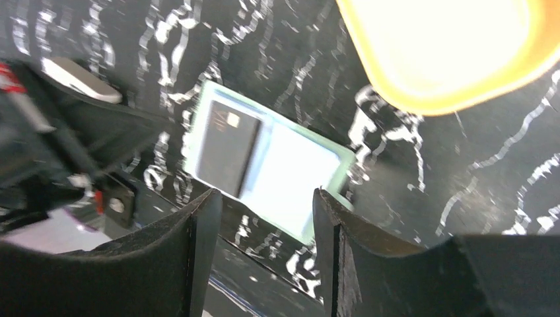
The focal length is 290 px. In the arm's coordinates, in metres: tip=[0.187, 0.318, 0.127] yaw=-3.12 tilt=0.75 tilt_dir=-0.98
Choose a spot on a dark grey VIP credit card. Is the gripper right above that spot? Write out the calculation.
Dark grey VIP credit card: at (232, 130)
Going straight down, the gripper lands at: (325, 152)
Error right in the image ≈ -0.087 m
Error up in the image ≈ 0.014 m
Image right, in the arm's axes = (cos(yaw), sin(yaw)) = (cos(-3.12), sin(-3.12)) = (-1.000, -0.022)
Image up, in the arm's axes = (-sin(yaw), cos(yaw)) = (0.022, -1.000)
Move = error right × image right + error up × image up = -0.087 × (-1.000, -0.022) + 0.014 × (0.022, -1.000) = (0.087, -0.012) m
New position = tip + move = (0.187, 0.318) + (0.087, -0.012) = (0.274, 0.306) m
Distance to move = √(0.087² + (-0.012)²) = 0.088 m
Lined up (within 0.02 m)? 0.088 ≥ 0.02, so no
